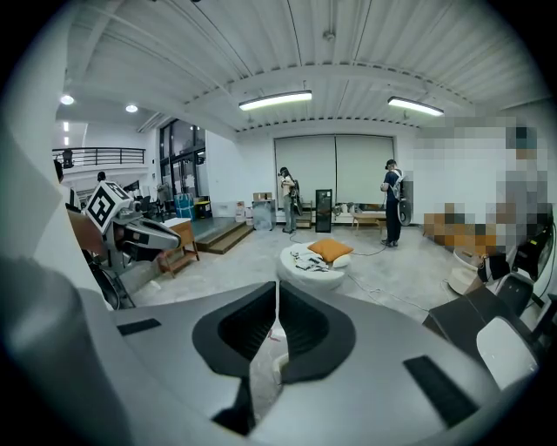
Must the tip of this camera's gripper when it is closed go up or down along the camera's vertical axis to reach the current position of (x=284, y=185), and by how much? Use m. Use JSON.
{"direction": "up", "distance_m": 0.896}

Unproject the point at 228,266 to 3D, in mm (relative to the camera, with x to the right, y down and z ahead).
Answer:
(-814, 730, 1946)

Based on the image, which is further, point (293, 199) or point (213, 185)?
point (213, 185)

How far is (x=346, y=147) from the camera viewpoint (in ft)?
10.626

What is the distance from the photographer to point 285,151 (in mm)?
3664

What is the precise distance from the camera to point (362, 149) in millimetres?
3133

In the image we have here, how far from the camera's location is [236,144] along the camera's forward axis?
12.399 ft

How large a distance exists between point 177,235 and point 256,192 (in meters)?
3.894

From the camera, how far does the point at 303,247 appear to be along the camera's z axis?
194.7cm

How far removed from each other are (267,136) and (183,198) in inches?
127.48

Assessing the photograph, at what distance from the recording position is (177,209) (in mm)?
3722

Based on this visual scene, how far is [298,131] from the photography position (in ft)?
10.864

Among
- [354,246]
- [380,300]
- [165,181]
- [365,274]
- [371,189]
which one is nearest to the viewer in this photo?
[380,300]

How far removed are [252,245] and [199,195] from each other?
154.37 inches

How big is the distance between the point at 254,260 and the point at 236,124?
11.550 feet

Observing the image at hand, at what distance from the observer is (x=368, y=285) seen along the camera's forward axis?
4.383 feet

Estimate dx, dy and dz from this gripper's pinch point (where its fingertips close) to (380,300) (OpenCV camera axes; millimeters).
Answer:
(1083, 813, 969)

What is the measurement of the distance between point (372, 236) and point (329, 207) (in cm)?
124.7

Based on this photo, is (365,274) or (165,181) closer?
(365,274)

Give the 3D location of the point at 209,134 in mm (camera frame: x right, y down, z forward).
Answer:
(-2511, -3035, 3888)

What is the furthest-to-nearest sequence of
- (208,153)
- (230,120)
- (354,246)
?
(208,153) → (230,120) → (354,246)

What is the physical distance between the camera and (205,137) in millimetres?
3945

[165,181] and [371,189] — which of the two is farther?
[165,181]

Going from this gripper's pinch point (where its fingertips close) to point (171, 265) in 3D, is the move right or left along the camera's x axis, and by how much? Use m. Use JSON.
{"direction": "left", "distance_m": 1.683}

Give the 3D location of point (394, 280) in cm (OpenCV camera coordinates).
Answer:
(148.3, 79.0, 129.9)

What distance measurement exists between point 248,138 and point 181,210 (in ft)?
10.279

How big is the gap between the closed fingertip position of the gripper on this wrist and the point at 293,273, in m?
1.398
